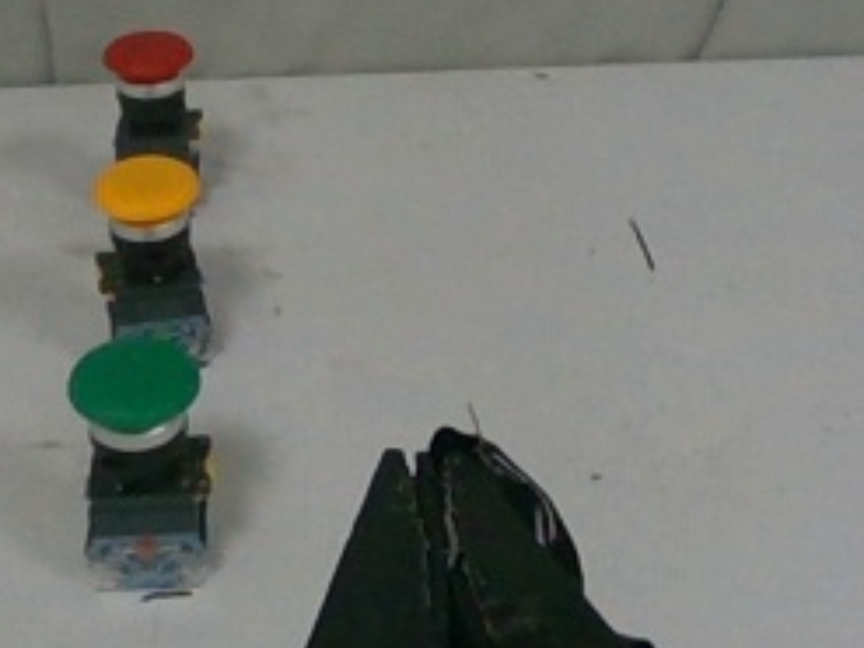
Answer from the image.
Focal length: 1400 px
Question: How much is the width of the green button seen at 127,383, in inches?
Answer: roughly 1.5 in

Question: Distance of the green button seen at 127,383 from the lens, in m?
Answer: roughly 0.403 m

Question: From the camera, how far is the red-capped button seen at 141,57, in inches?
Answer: roughly 23.1 in

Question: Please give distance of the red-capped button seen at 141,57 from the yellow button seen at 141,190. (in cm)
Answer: roughly 10.7 cm

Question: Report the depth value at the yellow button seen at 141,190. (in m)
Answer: roughly 0.494 m

